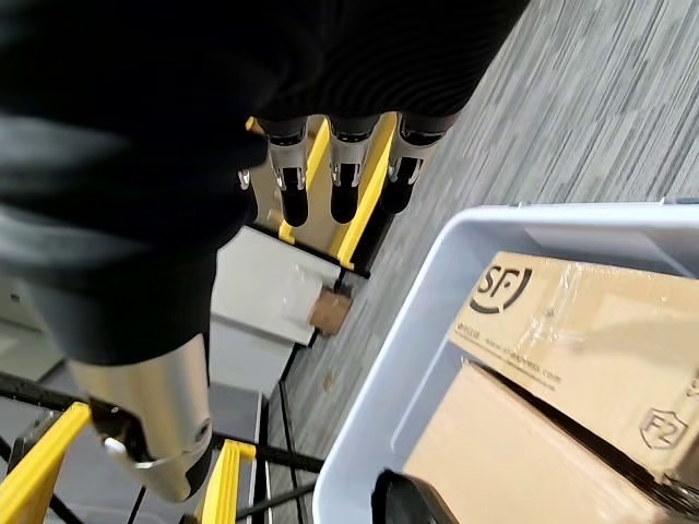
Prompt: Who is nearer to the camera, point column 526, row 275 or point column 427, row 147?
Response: Point column 427, row 147.

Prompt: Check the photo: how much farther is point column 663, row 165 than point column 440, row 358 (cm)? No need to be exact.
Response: Roughly 20cm.

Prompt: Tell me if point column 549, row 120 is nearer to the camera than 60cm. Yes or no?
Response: No.

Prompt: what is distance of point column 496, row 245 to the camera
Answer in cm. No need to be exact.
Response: Roughly 42cm.

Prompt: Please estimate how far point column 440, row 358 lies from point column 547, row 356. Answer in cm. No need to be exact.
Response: Roughly 18cm.

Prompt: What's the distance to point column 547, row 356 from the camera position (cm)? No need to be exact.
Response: Roughly 30cm.

